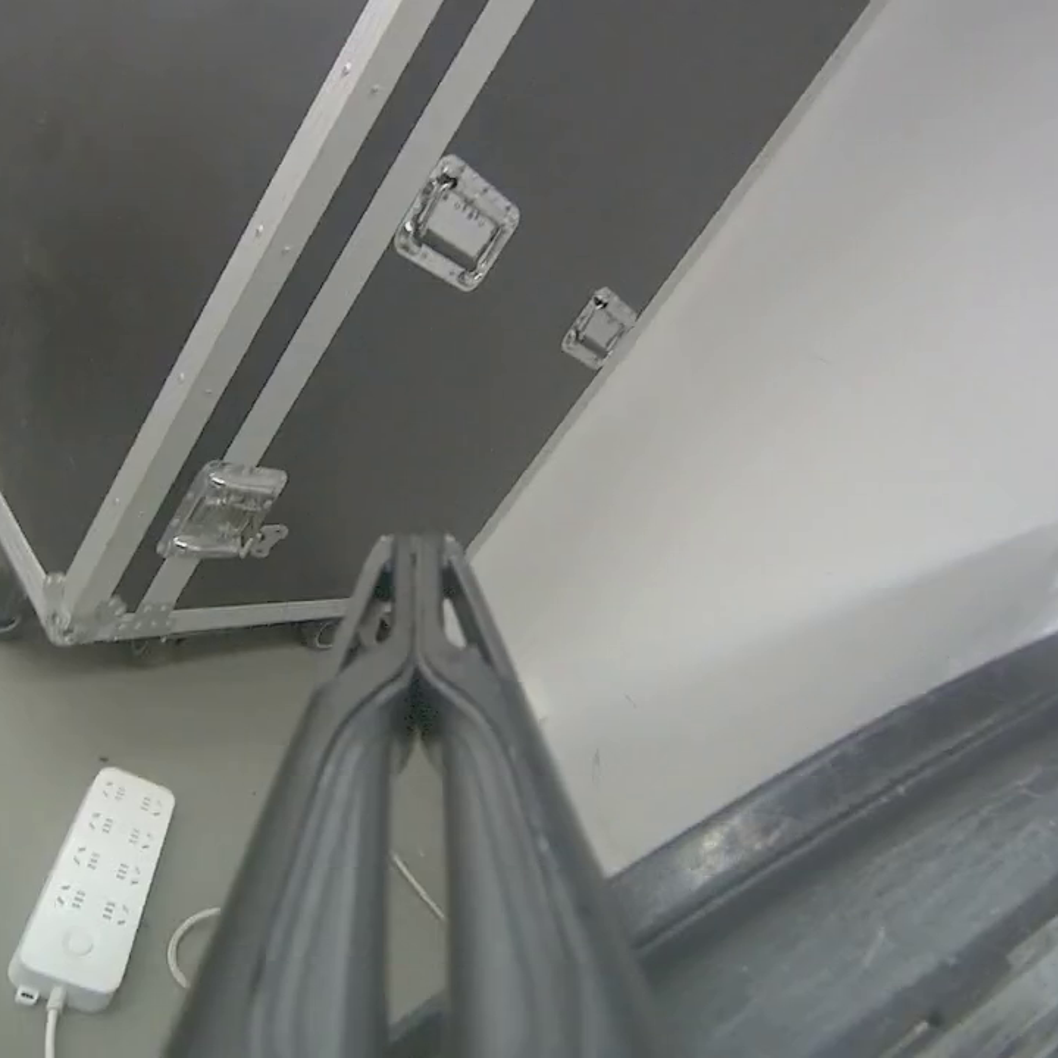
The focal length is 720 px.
Would you mind estimating how wide the white power strip at 94,888 is? Use cm. Return JSON. Answer: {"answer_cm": 9.4}
What's the z-distance of the white power strip at 94,888 from the camera? Use cm. Return JSON. Answer: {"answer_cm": 69.4}
Compute the depth of the black flight case at 225,249 in camera coordinates. Use cm. Return JSON. Answer: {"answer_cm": 63.6}
How long is the white power strip at 94,888, as best you can tell? Use cm. Return JSON. Answer: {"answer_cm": 23.3}
